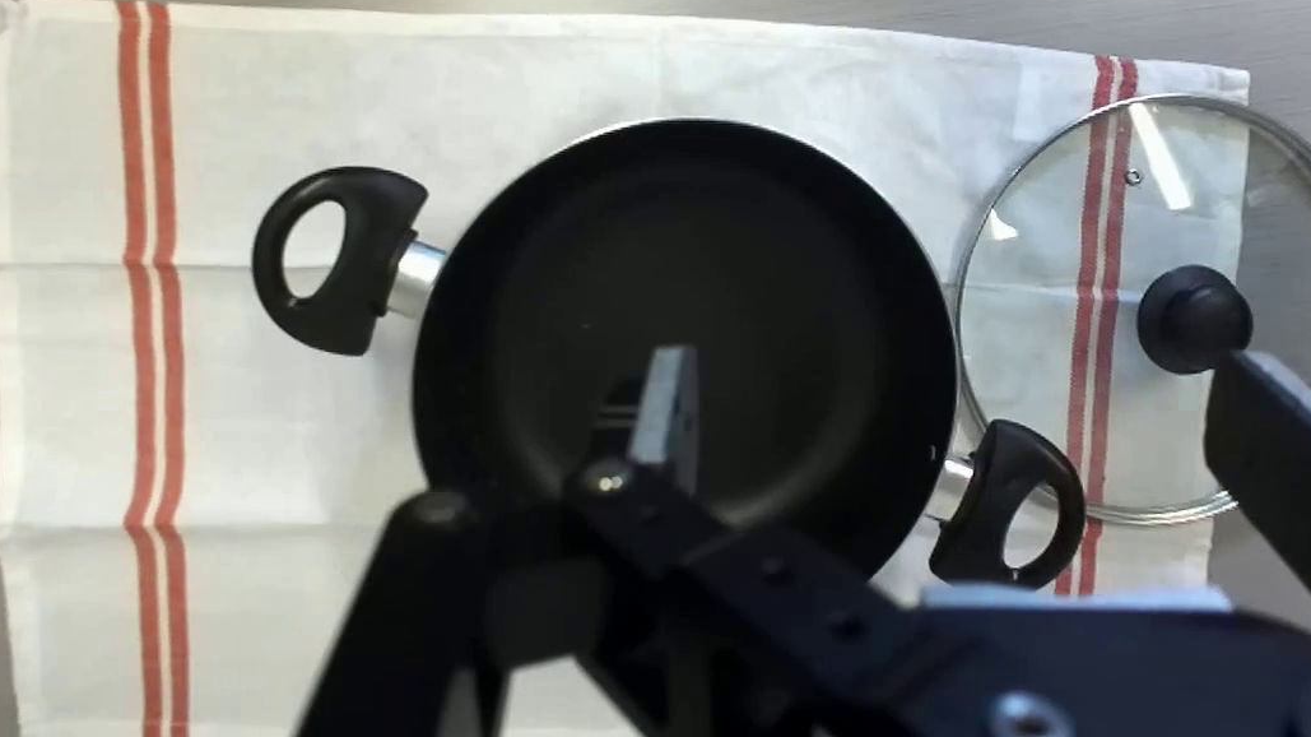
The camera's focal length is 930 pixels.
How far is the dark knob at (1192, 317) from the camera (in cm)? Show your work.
Actual size ≈ 5.8 cm
Edge pixels: (1144, 348), (1237, 290)
Apparent size = sqrt((1237 - 1144)^2 + (348 - 290)^2) = 110 px
Depth = focal length * actual size / apparent size = 930 * 5.8 / 110 = 49.0 cm
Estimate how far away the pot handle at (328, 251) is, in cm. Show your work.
Actual size ≈ 8.0 cm
Edge pixels: (294, 336), (364, 167)
Apparent size = sqrt((364 - 294)^2 + (336 - 167)^2) = 183 px
Depth = focal length * actual size / apparent size = 930 * 8.0 / 183 = 40.7 cm
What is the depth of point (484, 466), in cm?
47.3
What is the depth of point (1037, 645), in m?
0.09
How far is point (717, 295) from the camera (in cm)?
52.2
